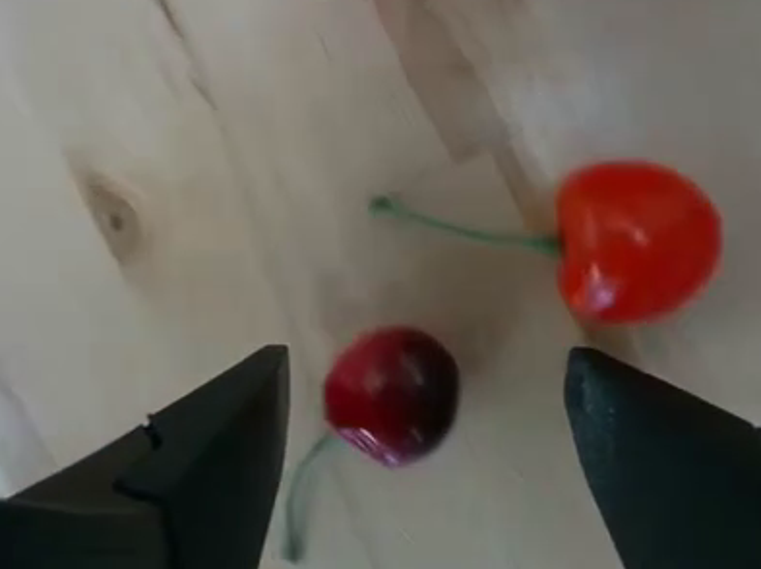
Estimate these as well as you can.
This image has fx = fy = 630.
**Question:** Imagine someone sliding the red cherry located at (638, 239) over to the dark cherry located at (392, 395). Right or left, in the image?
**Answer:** left

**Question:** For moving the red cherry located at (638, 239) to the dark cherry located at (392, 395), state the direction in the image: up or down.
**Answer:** down

